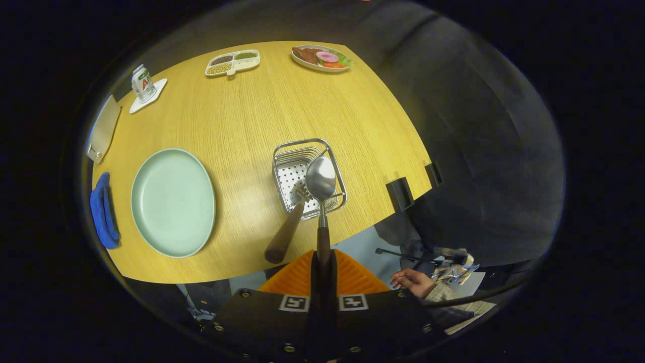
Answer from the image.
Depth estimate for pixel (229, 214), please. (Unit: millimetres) About 232 millimetres from the camera.
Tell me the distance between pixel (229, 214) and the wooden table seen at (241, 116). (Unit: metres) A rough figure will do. I get 0.22 metres.
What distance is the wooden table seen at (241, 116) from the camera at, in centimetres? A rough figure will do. The camera is 28 centimetres from the wooden table seen at (241, 116).
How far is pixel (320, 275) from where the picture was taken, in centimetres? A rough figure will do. I'd say 10 centimetres.
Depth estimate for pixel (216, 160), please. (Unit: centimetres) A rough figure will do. Close to 24 centimetres.
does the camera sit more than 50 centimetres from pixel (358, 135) no
